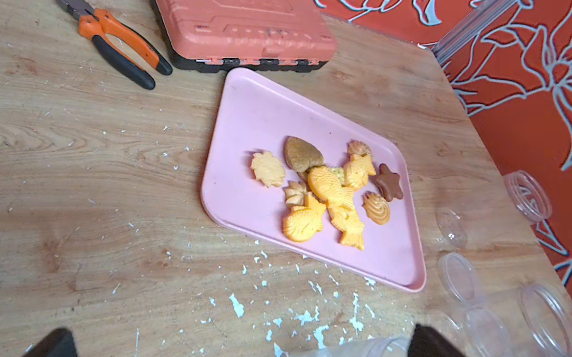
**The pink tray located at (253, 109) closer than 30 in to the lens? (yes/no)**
yes

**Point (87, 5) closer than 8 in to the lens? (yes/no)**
no

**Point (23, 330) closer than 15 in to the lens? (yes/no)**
yes

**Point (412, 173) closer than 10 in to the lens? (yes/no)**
no

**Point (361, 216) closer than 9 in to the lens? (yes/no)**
no

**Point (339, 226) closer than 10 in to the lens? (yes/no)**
no

